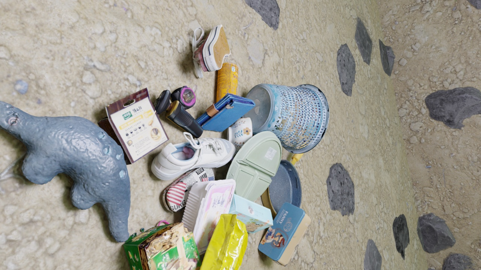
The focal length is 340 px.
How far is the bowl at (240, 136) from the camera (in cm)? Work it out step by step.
Opposite edges: (227, 139), (251, 119)
Actual size ~ 8.6 cm
Size in the image = sqrt((251 - 227)**2 + (139 - 119)**2) = 31 px
Distance = focal length * actual size / size in the image = 340 * 8.6 / 31 = 94.3 cm
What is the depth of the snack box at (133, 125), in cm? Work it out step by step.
Opposite edges: (119, 100), (146, 154)
Actual size ~ 12.8 cm
Size in the image = sqrt((146 - 119)**2 + (154 - 100)**2) = 60 px
Distance = focal length * actual size / size in the image = 340 * 12.8 / 60 = 72.5 cm
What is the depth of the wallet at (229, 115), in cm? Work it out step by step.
Opposite edges: (203, 129), (243, 97)
Actual size ~ 13.4 cm
Size in the image = sqrt((243 - 203)**2 + (129 - 97)**2) = 51 px
Distance = focal length * actual size / size in the image = 340 * 13.4 / 51 = 89.3 cm
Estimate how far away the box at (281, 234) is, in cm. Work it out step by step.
Opposite edges: (299, 208), (271, 259)
Actual size ~ 17.4 cm
Size in the image = sqrt((299 - 271)**2 + (259 - 208)**2) = 58 px
Distance = focal length * actual size / size in the image = 340 * 17.4 / 58 = 102.0 cm
